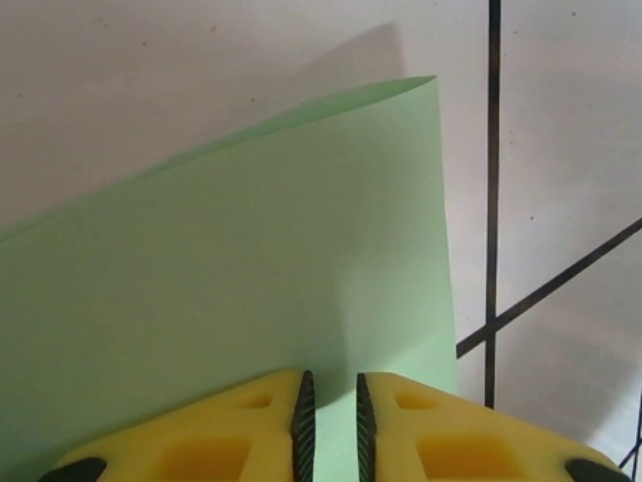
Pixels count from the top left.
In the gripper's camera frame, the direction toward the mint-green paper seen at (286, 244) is up.
